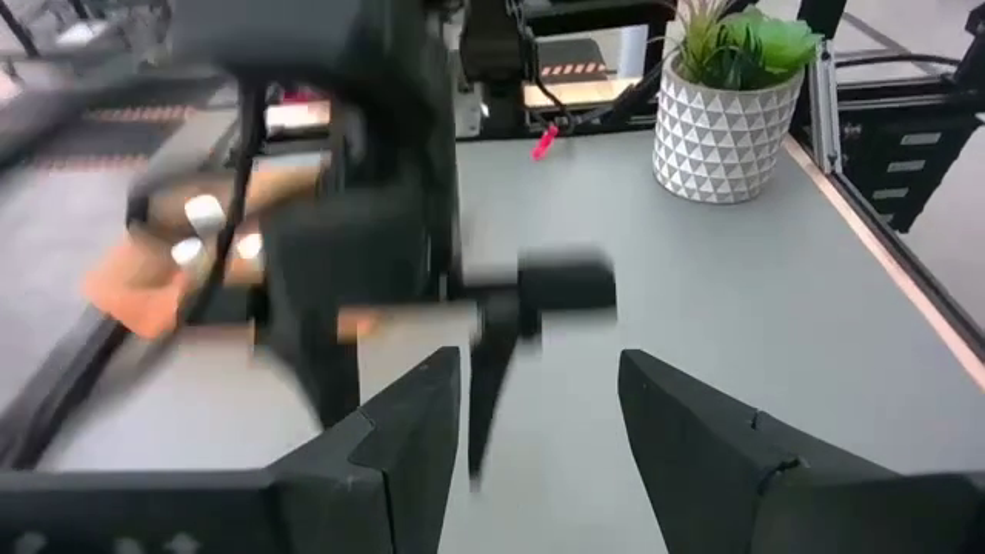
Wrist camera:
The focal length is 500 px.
Lateral shift needed to align the end effector with the white triangle-patterned pot @ (724,128)? Reply in plain English. Answer: Should be 8.1 inches to the right.
Report the white triangle-patterned pot @ (724,128)'s offset above or below the gripper's aim line in the end effector's frame. Reply in plain English. Answer: Go 1.3 inches up.
How far should I advance the hand so its fingertips are level with the white triangle-patterned pot @ (724,128)? Reply in plain English. Answer: The white triangle-patterned pot @ (724,128): 15.6 inches.
